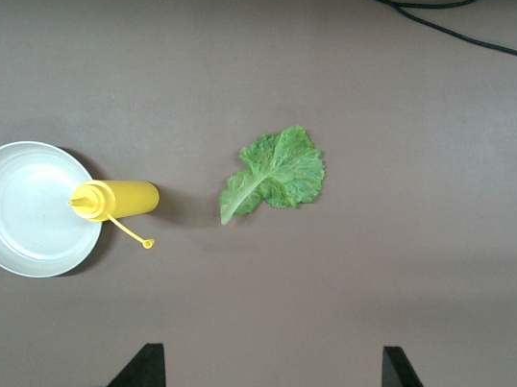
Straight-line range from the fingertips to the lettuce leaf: 38.9 cm.
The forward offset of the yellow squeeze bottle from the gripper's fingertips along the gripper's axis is 25.0 cm.
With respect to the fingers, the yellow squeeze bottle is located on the left.
